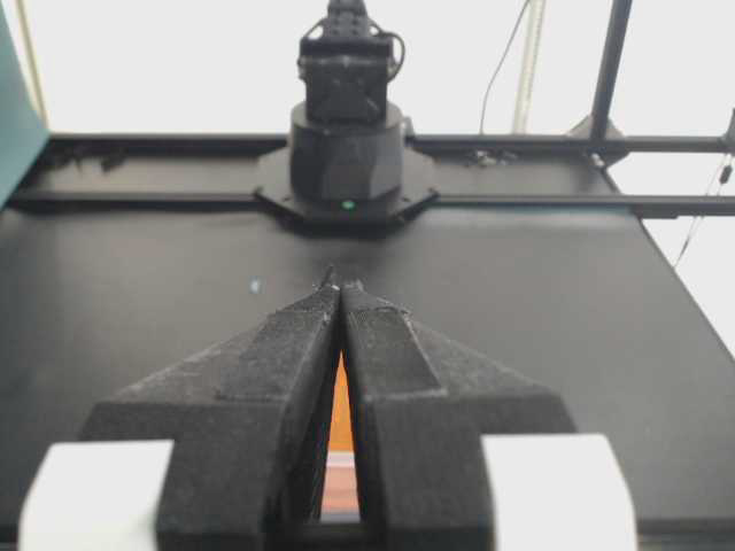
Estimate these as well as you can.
Input: Now find how far pixel x=681, y=165 is from pixel x=733, y=145. I need it in mm.
Output: 71 millimeters
Input: What's the range from the camera to pixel x=665, y=419, in mm?
Output: 547 millimeters
Input: Which sits in front relative to the camera, pixel x=658, y=87 or pixel x=102, y=265?
Output: Pixel x=102, y=265
